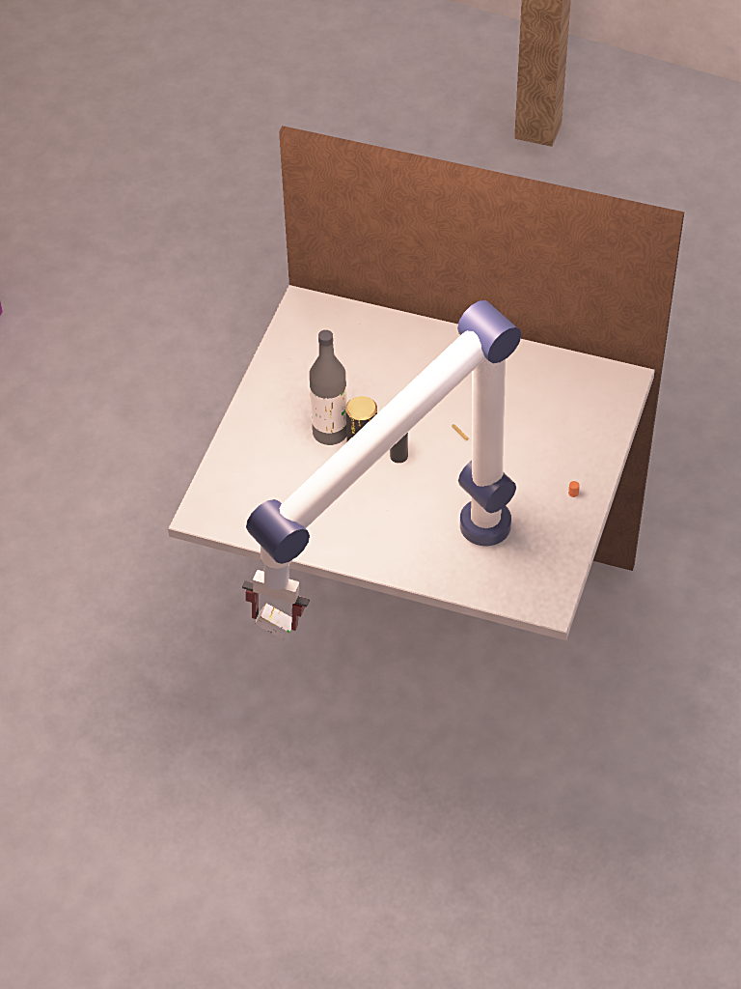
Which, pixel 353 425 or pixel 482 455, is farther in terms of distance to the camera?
pixel 353 425

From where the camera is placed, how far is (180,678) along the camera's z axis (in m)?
4.93

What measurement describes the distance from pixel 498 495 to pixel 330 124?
7.797 feet

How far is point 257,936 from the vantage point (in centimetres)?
450.4

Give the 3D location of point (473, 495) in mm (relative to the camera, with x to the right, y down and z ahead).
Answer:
(205, 3, 4102)

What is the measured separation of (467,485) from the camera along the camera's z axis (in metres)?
4.10

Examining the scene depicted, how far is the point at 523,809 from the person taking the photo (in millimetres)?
4690

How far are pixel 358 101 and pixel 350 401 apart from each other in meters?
2.17

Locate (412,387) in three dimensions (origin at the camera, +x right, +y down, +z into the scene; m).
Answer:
(0.076, -0.193, 3.724)

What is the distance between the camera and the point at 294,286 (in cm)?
466.3

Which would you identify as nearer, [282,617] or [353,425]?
[282,617]

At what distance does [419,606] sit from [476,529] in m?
0.90

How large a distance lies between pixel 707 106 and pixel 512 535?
243.4cm

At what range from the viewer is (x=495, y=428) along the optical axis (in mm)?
3935

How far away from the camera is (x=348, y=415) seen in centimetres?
426.6

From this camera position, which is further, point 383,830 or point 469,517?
point 383,830

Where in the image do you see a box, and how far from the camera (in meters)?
[274,621], 3.912 meters

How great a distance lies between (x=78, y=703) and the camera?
16.035 feet
